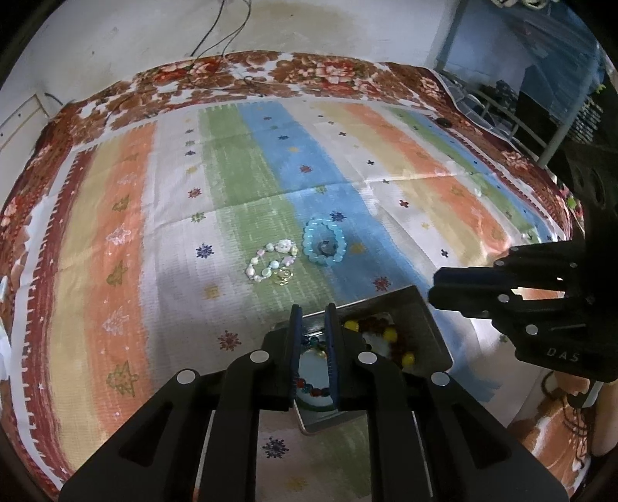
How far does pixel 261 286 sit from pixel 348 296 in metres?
0.102

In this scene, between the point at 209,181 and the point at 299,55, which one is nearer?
the point at 209,181

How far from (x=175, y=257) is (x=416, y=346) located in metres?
0.294

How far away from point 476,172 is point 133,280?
0.831 m

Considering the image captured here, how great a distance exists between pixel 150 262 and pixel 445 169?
63.9 centimetres

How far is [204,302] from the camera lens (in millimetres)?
237

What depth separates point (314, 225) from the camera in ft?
1.065

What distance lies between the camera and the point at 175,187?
0.325 meters

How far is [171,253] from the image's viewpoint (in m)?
0.262

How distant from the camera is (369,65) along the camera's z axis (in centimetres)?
79.5

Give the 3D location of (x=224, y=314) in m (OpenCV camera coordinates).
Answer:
(-0.094, 0.063, 0.235)

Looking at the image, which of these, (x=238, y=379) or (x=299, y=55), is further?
(x=299, y=55)

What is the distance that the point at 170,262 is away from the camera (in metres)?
0.255

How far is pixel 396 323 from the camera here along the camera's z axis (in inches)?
9.46

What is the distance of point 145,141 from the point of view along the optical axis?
1.287 feet

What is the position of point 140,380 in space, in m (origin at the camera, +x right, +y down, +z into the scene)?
(-0.173, 0.126, 0.166)

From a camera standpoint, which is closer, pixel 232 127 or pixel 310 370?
pixel 310 370

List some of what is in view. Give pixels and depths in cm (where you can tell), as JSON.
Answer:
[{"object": "multicoloured bead bracelet", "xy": [315, 390]}, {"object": "small open metal box", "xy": [421, 313], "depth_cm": 20.4}, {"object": "pale shell bracelet", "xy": [270, 261]}, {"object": "black cable", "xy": [219, 43]}, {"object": "light blue bead bracelet", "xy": [323, 247]}, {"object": "small gold charm", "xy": [284, 275], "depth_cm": 27.7}]
